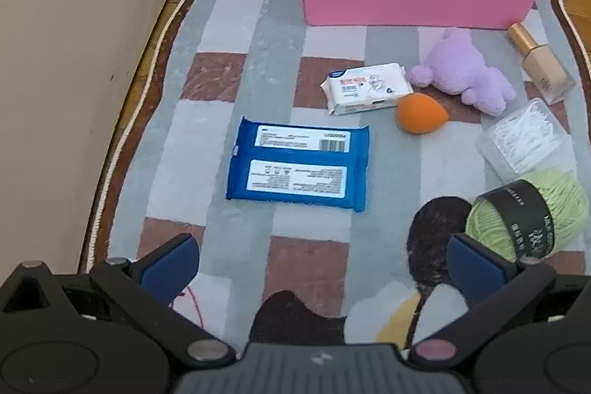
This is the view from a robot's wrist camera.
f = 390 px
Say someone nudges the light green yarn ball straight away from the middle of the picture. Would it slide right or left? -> right
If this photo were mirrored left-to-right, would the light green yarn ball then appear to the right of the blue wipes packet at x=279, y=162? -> no
